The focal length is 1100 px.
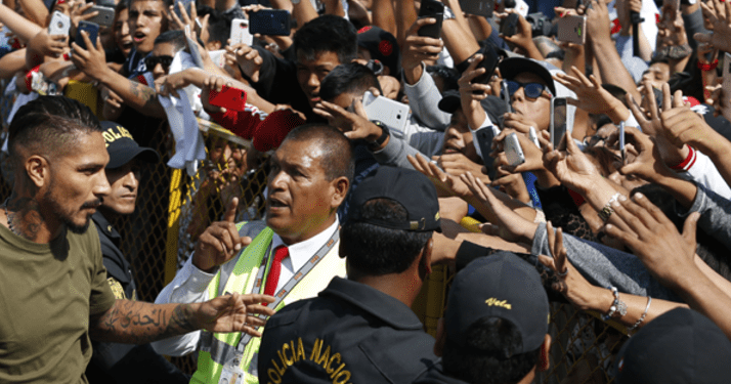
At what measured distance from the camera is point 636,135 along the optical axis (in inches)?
167

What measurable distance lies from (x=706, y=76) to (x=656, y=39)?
1.55 meters

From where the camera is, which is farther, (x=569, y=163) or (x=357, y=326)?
(x=569, y=163)

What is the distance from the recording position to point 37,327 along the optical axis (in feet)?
11.8

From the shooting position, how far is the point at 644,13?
28.4ft

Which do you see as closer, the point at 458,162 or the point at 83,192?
the point at 83,192

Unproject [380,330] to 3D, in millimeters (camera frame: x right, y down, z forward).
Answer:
(42, 393, 3126)

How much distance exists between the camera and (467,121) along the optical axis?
5.43m

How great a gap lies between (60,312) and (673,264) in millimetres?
1984

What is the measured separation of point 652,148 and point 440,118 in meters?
1.93

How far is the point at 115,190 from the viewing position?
497 centimetres

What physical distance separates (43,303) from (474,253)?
145cm

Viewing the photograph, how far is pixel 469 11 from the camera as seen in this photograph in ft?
21.9

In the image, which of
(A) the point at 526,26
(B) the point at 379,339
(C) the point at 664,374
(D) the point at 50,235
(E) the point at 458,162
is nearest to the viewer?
(C) the point at 664,374

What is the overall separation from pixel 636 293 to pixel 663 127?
28.2 inches

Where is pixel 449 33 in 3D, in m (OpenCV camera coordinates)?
(0.50, -0.96, 6.77)

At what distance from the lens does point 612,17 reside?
28.1 feet

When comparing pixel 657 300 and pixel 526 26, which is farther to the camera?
pixel 526 26

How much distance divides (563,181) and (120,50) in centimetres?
486

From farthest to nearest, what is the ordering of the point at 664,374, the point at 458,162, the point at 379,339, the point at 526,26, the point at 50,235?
the point at 526,26
the point at 458,162
the point at 50,235
the point at 379,339
the point at 664,374

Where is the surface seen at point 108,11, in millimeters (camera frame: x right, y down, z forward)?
(-1809, -1268, 7689)

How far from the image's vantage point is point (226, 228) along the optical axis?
425cm

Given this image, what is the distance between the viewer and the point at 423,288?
13.7ft
